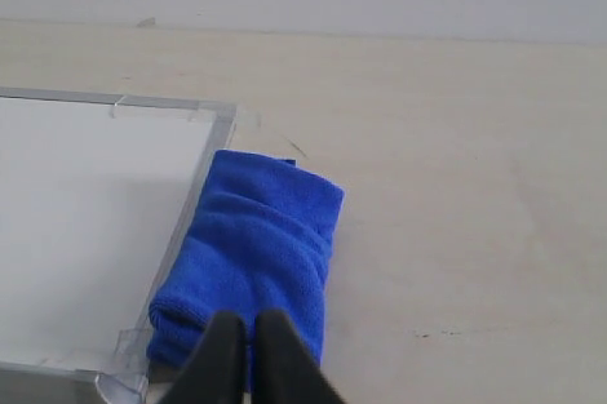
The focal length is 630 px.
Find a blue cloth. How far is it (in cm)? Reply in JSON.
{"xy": [256, 247], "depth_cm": 34.9}
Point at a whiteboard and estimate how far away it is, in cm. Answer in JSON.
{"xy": [13, 223], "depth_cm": 41.5}
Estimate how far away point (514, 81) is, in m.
0.57
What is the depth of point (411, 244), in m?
0.40
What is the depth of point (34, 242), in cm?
40.1
